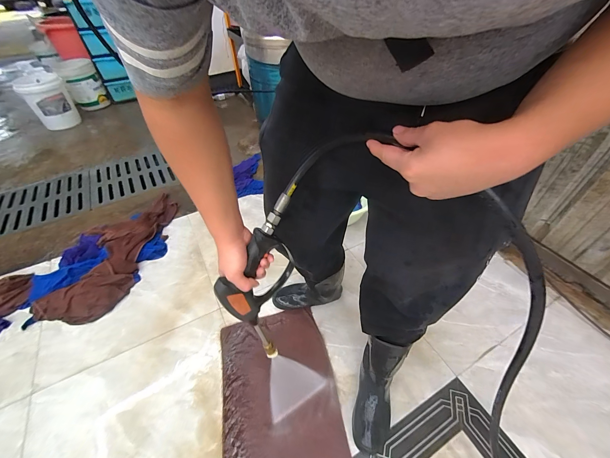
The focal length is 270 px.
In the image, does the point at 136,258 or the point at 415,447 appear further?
the point at 136,258

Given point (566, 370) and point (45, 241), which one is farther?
point (45, 241)

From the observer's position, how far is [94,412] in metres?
0.770

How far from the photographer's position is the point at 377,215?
482mm

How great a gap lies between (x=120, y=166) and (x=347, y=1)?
198.0cm

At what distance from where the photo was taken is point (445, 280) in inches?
18.29

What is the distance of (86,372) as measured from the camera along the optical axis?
2.749 feet

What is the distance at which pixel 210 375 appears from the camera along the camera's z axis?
84.3cm

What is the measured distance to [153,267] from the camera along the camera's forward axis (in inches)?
44.59

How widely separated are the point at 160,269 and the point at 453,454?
46.25 inches

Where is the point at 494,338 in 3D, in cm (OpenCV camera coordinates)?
(63.4, 36.6, 88.9)

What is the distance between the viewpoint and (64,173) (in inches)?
66.08

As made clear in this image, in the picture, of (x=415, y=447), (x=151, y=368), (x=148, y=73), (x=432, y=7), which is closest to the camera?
(x=432, y=7)

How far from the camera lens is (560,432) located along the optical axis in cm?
71.5

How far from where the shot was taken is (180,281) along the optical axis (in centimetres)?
107.5

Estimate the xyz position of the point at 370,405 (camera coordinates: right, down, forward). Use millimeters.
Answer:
(181, 488, 733)

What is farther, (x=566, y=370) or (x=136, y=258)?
(x=136, y=258)

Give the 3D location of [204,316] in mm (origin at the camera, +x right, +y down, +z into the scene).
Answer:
(-370, 322, 975)

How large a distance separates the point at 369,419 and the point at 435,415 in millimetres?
214

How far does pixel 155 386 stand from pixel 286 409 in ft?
1.377

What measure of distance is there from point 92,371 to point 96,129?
2157 millimetres

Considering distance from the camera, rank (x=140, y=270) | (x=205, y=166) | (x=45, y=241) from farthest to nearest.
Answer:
(x=45, y=241) > (x=140, y=270) > (x=205, y=166)
